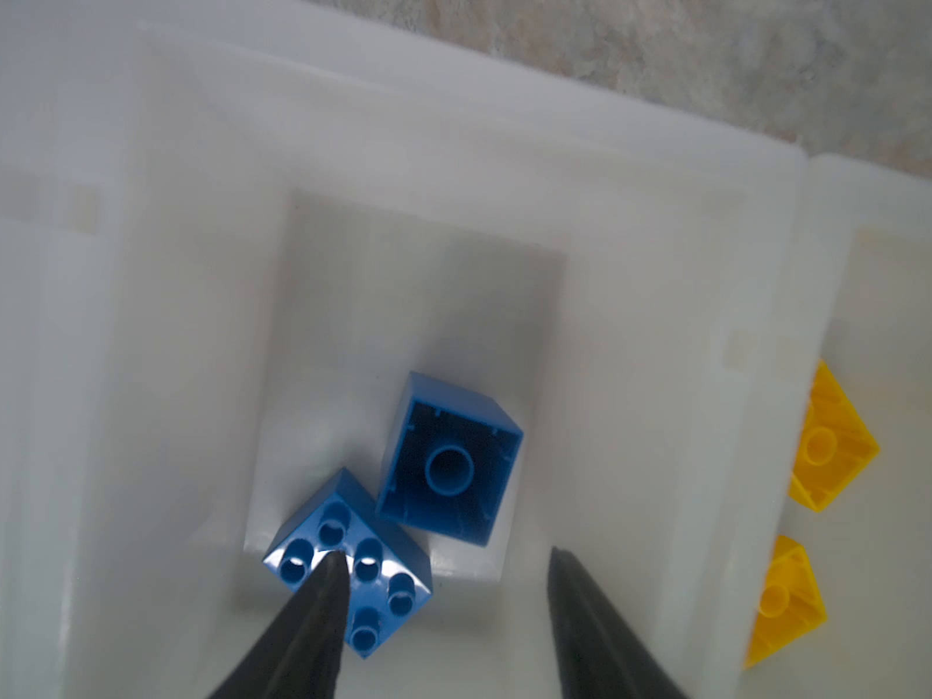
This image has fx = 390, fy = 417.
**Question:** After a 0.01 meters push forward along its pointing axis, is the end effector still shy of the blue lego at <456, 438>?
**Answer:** Yes

